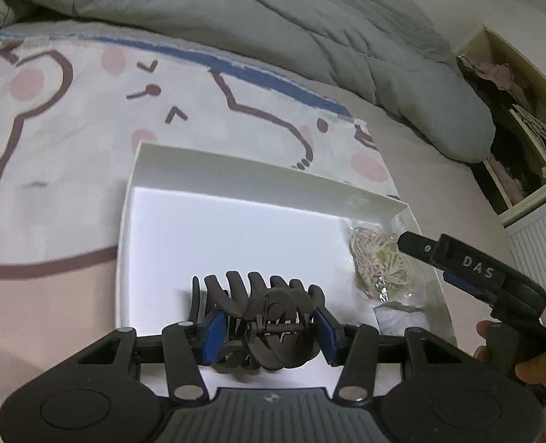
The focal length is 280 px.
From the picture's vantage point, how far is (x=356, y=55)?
0.518m

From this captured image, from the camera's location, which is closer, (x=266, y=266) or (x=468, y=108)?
(x=266, y=266)

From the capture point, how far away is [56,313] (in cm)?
12.4

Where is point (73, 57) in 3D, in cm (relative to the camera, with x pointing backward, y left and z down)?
(-20.1, 21.1, -18.4)

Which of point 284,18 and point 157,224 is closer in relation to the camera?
point 157,224

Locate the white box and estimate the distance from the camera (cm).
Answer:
(242, 177), 22.4 cm

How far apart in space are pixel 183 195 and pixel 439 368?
207 mm

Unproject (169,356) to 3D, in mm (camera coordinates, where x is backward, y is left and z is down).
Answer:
(-74, 32, 41)

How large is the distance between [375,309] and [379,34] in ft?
2.348

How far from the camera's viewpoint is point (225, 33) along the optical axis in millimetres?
407

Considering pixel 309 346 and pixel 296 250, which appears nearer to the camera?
pixel 309 346

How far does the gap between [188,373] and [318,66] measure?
583 millimetres

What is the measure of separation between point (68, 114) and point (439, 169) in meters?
0.784

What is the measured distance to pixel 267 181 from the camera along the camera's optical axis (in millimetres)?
236

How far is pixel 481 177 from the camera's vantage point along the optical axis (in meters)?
0.833

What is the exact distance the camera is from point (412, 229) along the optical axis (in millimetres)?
306

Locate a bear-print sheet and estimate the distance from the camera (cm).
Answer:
(67, 132), 18.1 cm

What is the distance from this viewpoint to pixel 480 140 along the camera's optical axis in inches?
30.72

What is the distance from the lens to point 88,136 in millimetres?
192
